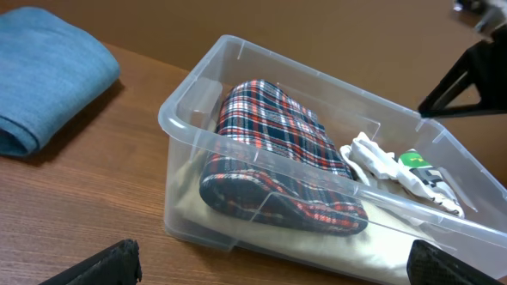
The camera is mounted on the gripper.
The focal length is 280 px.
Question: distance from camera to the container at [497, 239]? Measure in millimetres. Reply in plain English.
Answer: In this image, the depth of the container at [497, 239] is roughly 245 millimeters.

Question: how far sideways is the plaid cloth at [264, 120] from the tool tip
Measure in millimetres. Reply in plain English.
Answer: Laterally, the plaid cloth at [264, 120] lies away from the gripper tips by 13 millimeters to the left.

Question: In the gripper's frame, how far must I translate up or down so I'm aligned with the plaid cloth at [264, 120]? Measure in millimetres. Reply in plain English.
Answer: The gripper's vertical error to the plaid cloth at [264, 120], expressed in its own frame, is 34 millimeters down.

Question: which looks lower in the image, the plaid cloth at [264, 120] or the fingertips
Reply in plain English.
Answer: In the image, the fingertips appear lower than the plaid cloth at [264, 120].

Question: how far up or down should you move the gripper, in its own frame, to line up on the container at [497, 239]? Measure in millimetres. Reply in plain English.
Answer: For the arm to point straight at the container at [497, 239], its up/down shift in gripper coordinates is 103 millimeters down.

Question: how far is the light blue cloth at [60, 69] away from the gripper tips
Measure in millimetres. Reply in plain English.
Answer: Measured from the fingertips, the light blue cloth at [60, 69] is 378 millimeters away.

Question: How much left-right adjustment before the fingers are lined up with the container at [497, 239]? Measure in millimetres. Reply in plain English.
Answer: The left-right offset of the container at [497, 239] with respect to the end effector is 197 millimeters to the right.

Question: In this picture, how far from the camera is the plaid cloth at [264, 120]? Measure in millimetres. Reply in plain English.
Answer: In this image, the depth of the plaid cloth at [264, 120] is roughly 323 millimeters.

